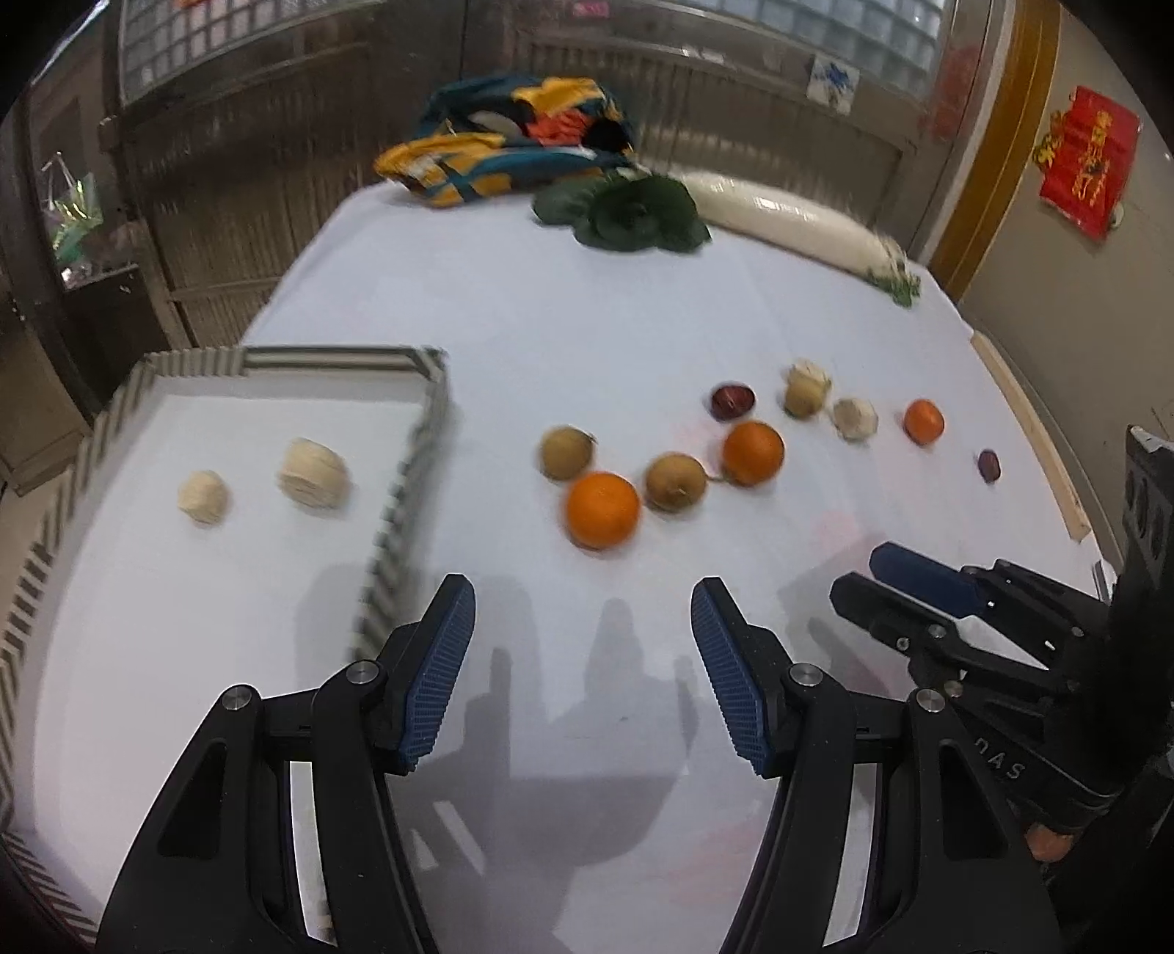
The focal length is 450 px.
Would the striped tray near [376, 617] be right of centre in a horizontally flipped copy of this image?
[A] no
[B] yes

B

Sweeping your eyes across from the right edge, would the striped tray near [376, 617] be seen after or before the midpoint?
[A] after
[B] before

A

